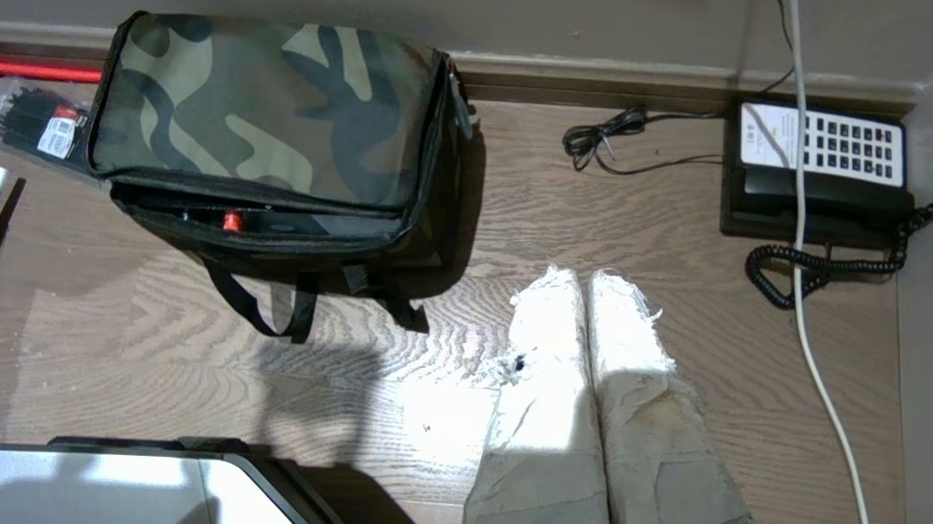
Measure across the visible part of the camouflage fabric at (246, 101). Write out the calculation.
True span ~ 30.3 cm
Endpoints: (110, 84), (422, 125)
Span in the image = sqrt((422 - 110)**2 + (125 - 84)**2) = 315 px
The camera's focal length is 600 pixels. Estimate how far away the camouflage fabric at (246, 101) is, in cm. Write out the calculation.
Depth = focal length * true span / span in the image = 600 * 30.3 / 315 = 57.7 cm
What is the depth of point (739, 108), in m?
0.708
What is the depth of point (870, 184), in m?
0.680
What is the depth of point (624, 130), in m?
0.756
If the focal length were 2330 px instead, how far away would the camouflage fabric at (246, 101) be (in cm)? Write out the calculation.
Depth = focal length * true span / span in the image = 2330 * 30.3 / 315 = 224.1 cm
